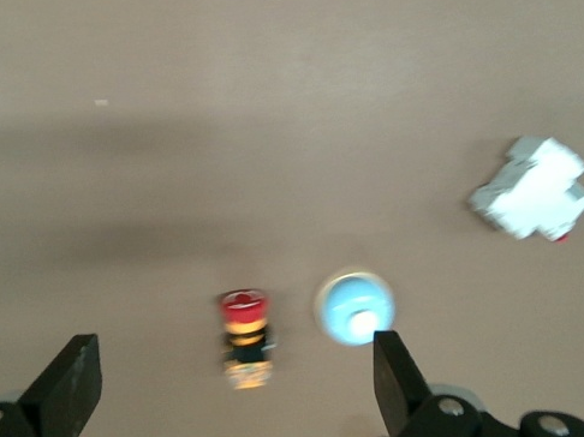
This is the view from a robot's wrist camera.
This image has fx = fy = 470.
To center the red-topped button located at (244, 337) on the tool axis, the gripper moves 0.6 cm to the left and 10.5 cm down.
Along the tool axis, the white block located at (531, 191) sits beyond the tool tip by 21.5 cm.
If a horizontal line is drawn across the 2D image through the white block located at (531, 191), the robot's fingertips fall below it.
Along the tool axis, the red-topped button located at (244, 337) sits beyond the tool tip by 21.3 cm.
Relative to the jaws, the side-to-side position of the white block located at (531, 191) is 22.9 cm to the right.
